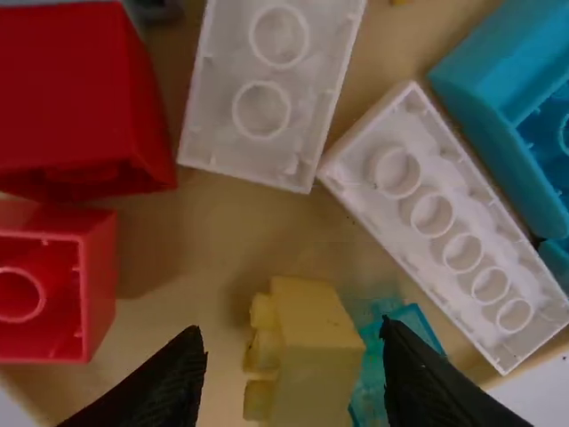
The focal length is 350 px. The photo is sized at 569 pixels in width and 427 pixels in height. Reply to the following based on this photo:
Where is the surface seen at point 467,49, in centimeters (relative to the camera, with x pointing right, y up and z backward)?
(4.4, 4.2, -8.7)

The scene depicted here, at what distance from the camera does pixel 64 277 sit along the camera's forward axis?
0.263ft

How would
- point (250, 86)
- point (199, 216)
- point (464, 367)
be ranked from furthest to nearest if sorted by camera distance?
point (464, 367), point (199, 216), point (250, 86)

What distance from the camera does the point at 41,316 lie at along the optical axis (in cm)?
8.1

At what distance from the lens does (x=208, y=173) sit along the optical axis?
9.2 centimetres

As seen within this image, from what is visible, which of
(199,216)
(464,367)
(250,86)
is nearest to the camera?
(250,86)

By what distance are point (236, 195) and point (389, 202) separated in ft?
0.134

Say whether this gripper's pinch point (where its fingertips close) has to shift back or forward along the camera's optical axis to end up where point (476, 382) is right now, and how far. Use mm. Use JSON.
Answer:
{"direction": "forward", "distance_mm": 25}

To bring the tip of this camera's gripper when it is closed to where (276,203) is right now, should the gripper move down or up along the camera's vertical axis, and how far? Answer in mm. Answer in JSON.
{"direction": "up", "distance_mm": 38}

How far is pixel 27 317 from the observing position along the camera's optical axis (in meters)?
0.075

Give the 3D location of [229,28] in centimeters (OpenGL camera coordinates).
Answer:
(-1.3, 3.9, -7.0)

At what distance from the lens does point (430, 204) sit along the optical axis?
9.1 centimetres

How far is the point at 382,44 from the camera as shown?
0.292ft

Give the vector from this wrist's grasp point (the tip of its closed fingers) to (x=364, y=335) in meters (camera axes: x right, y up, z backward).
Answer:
(0.021, -0.001, -0.009)

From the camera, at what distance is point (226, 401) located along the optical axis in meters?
0.116

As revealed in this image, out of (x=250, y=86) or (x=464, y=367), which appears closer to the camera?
(x=250, y=86)

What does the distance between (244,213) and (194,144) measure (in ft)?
0.088

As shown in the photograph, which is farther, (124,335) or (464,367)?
(464,367)

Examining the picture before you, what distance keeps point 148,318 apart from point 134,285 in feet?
0.038

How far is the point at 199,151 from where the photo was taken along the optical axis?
0.255ft

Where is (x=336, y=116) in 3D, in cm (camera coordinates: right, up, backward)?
(1.2, 2.7, -9.3)

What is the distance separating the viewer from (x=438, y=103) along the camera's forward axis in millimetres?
96

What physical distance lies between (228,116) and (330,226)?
44 millimetres

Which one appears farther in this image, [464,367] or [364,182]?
[464,367]

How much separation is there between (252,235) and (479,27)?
81 mm

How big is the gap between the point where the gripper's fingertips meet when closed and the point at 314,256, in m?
0.025
